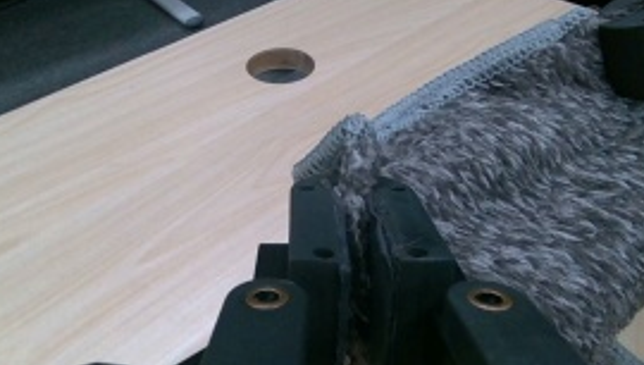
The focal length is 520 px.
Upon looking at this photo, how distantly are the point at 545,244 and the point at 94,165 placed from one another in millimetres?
262

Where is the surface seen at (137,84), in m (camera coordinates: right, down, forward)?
(-0.131, -0.069, 0.363)

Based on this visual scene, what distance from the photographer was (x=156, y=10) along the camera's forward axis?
189.6 centimetres

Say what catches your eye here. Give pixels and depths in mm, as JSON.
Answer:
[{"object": "towel", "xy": [540, 180], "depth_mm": 124}]

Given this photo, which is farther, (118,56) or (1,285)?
(118,56)

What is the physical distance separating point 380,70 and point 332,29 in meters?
0.071

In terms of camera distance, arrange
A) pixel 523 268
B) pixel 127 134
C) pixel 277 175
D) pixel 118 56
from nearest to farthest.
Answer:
pixel 523 268 < pixel 277 175 < pixel 127 134 < pixel 118 56

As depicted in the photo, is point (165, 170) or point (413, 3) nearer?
point (165, 170)

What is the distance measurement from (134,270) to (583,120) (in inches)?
7.85

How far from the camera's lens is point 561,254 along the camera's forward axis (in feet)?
0.361

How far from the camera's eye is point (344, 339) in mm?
80

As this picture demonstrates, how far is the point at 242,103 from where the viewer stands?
0.346 metres

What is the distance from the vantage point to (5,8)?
1.884m

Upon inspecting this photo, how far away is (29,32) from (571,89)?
6.574 feet

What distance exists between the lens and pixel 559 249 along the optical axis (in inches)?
4.37

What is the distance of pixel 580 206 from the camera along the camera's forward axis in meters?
0.121

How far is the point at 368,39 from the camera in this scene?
0.412 metres

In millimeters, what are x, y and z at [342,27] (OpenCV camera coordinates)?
(16, -126, 425)
